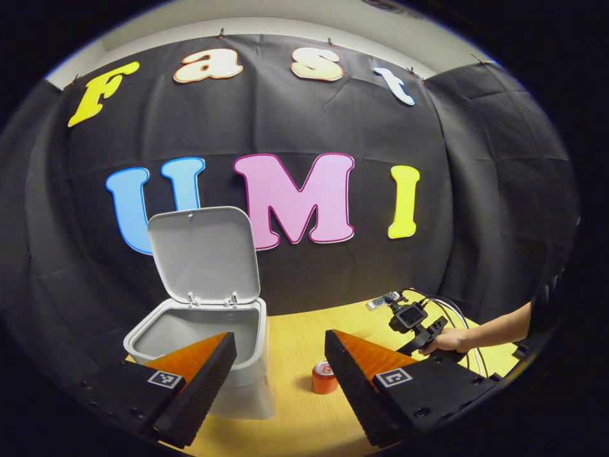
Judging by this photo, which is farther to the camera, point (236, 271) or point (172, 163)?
point (172, 163)

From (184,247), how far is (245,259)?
0.364 feet

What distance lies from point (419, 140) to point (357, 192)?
1.325 ft

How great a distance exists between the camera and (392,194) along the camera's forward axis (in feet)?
2.222

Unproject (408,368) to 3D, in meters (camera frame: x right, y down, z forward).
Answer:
(0.055, 0.076, 0.067)

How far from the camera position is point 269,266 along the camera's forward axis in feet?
2.096

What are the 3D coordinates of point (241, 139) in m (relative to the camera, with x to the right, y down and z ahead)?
(-0.173, -0.293, 0.510)

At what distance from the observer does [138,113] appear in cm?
37.5

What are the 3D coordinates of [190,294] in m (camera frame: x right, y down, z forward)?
(-0.216, 0.145, 0.326)

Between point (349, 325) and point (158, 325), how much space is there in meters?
0.596

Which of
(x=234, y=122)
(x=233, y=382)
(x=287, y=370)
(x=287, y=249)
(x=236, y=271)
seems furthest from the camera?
(x=287, y=249)

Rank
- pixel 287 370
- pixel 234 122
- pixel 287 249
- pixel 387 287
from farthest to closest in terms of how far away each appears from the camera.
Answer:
pixel 387 287 → pixel 287 249 → pixel 234 122 → pixel 287 370

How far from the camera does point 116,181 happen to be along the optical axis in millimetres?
400

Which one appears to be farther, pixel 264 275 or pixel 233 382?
pixel 264 275

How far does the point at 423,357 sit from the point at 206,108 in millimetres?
1052

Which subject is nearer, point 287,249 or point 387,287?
point 287,249

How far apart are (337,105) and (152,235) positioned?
0.668 m

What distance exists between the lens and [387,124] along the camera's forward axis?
1.969ft

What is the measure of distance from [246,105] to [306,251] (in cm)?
56.0

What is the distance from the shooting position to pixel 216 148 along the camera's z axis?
49.7 centimetres

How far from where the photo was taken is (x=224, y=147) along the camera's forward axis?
0.504m

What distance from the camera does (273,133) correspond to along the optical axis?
1.739 ft

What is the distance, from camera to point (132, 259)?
0.487 m
